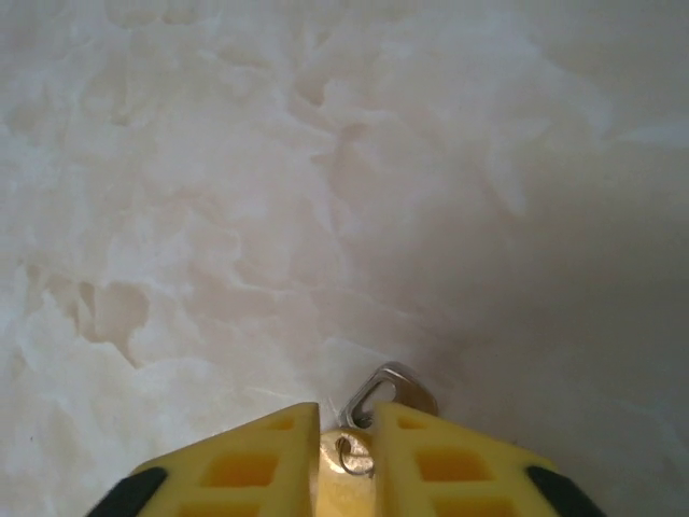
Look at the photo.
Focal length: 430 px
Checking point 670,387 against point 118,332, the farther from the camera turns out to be point 118,332.
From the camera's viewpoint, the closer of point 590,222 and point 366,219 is point 590,222.
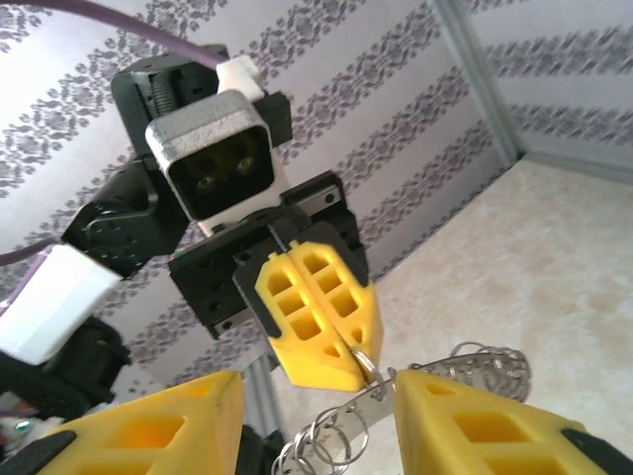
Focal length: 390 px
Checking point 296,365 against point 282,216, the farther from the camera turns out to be point 282,216.
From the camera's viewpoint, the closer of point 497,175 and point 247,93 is point 247,93.
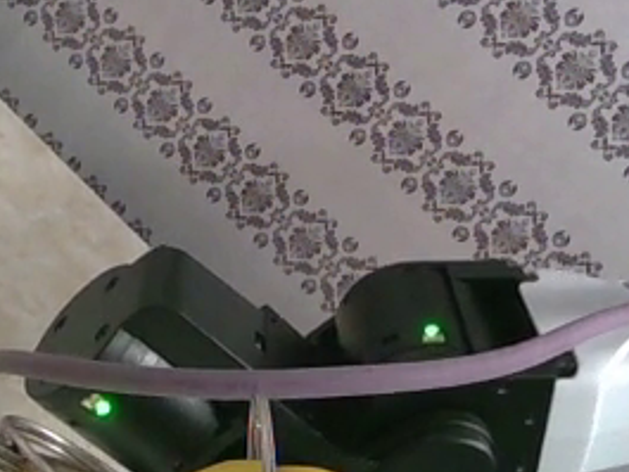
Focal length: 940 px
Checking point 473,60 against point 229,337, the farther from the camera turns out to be point 473,60.
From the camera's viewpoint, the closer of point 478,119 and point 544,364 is point 544,364.
